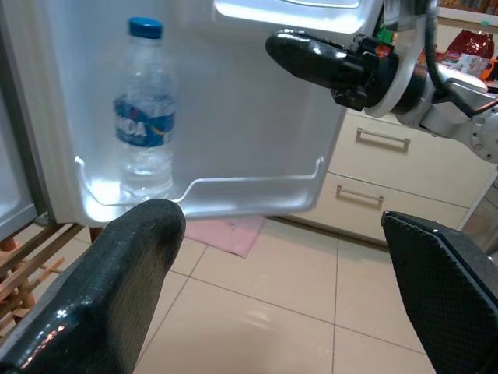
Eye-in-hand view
Vertical direction in the photo, the bottle to the blue cap located at [142, 27]: up.
Horizontal centring requires the bottle to move toward the right.
Centring the blue cap located at [142, 27] horizontally in the photo means moving it to the right.
